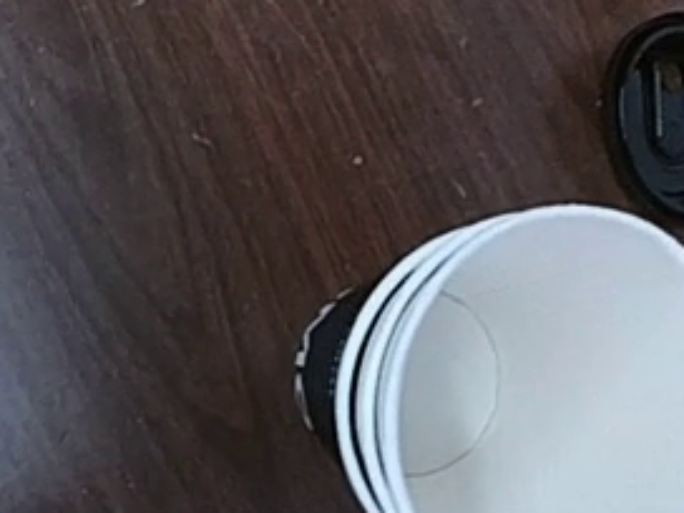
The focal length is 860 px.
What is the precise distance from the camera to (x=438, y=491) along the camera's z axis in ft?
0.845

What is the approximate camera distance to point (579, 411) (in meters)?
0.223

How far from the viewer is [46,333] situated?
0.906 ft

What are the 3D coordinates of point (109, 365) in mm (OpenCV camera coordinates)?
(-79, 37, 281)

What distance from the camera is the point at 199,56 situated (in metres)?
0.296

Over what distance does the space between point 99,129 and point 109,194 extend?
0.023m

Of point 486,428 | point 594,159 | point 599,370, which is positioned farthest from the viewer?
point 594,159

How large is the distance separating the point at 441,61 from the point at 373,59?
2.7 centimetres

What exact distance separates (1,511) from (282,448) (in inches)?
4.02

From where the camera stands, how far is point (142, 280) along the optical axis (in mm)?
286

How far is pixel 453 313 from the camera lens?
28.1 cm

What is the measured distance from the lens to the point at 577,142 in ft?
1.105

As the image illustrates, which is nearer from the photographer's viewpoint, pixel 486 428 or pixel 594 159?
pixel 486 428

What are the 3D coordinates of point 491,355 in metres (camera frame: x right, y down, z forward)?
(0.049, 0.032, 0.278)

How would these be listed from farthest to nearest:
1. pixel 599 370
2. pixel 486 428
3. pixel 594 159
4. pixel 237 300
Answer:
pixel 594 159, pixel 237 300, pixel 486 428, pixel 599 370

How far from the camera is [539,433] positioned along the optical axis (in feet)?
0.789

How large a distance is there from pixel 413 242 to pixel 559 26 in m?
0.113

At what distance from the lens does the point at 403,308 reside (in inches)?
7.05

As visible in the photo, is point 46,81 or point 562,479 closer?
point 562,479

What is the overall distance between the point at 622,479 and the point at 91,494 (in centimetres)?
17.6

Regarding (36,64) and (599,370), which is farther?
(36,64)

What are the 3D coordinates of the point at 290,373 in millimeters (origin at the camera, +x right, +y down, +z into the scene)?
(-18, 41, 299)

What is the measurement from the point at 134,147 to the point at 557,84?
16.9 cm
